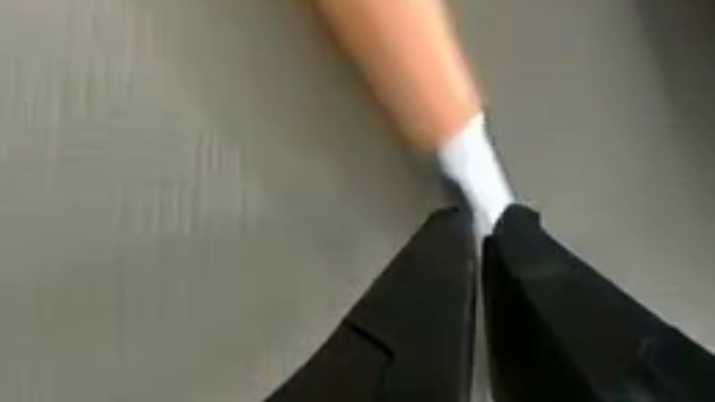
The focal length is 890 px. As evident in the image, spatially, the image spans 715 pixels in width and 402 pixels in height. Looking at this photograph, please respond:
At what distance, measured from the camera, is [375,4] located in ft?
0.35

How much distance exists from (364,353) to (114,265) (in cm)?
4.1

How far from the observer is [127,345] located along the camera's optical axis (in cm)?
10.3

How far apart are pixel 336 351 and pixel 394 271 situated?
0.02 m

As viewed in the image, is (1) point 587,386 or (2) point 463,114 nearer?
(1) point 587,386

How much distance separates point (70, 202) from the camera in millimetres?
99

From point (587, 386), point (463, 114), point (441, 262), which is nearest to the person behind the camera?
point (587, 386)

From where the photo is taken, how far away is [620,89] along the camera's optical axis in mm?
127

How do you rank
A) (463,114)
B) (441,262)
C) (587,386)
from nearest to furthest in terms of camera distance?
(587,386), (441,262), (463,114)

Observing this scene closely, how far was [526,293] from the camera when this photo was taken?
83mm

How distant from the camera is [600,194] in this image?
0.13 meters

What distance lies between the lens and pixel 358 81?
109 mm

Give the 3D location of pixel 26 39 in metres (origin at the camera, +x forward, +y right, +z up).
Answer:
(0.096, -0.035, 0.017)

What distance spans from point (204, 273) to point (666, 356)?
0.06m

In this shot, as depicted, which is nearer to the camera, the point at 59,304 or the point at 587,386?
the point at 587,386

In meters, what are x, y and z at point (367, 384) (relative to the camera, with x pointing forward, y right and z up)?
(0.067, 0.001, -0.013)

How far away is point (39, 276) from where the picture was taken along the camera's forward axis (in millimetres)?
98

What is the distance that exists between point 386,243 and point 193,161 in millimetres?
26

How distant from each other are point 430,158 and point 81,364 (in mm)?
47

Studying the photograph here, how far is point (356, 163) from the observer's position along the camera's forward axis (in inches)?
4.33

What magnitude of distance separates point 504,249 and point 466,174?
22mm

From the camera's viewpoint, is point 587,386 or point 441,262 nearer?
point 587,386

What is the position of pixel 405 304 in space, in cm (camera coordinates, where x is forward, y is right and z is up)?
(8.0, 0.4, -0.9)
